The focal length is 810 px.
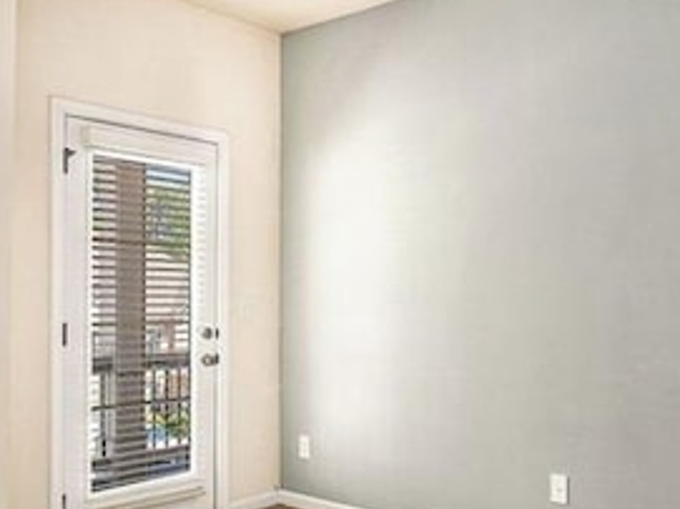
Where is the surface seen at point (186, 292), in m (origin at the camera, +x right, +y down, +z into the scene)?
(-0.80, 0.21, 4.56)

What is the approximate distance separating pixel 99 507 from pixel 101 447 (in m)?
0.29

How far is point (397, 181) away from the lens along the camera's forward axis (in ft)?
14.3

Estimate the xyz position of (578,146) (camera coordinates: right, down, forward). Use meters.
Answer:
(1.07, -0.48, 3.53)

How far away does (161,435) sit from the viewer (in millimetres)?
4430

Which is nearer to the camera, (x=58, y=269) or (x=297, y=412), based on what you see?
(x=58, y=269)

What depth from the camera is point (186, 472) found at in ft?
14.8

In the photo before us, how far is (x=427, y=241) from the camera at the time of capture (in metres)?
4.18

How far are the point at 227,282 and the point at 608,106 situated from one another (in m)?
2.34

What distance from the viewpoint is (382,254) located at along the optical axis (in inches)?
174

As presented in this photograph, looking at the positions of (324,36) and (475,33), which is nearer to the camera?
(475,33)

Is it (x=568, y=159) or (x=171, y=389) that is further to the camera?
(x=171, y=389)

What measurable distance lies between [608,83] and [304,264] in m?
2.15

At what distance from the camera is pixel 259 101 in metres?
4.96

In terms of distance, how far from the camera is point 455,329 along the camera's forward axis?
4031mm

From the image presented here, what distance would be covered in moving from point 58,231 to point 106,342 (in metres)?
0.59

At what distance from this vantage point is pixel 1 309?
3470mm

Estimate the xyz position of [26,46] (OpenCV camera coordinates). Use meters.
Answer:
(-1.39, -0.94, 4.00)

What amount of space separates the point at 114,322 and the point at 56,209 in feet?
2.02

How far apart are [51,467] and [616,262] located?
2.76 meters

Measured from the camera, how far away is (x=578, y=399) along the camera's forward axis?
3482mm
